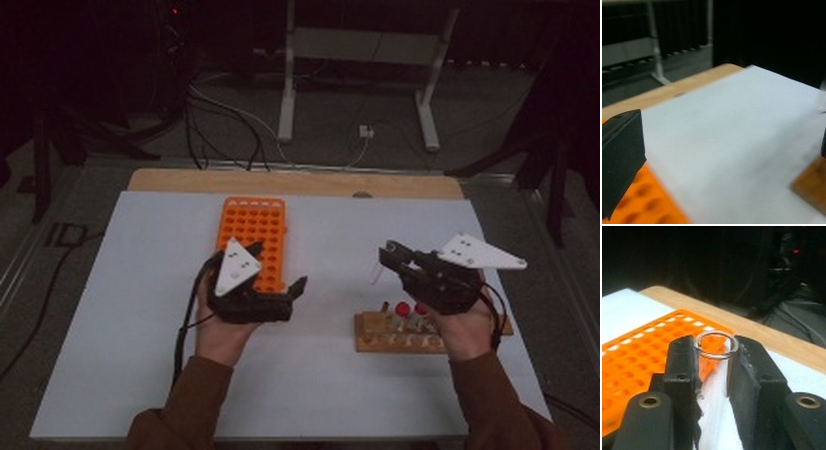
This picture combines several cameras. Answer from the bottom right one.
What's the depth to the point at x=689, y=449? No need to be exact. Reply in plain English. Close to 82mm.
What's the depth to the point at x=652, y=249? No need to be exact. Reply in plain English. Close to 1591mm.
What's the depth to the point at x=704, y=448? No need to be exact. Reply in plain English. Close to 106mm.
What's the depth to the point at x=625, y=291? No need to be exact. Reply in plain English. Close to 653mm.
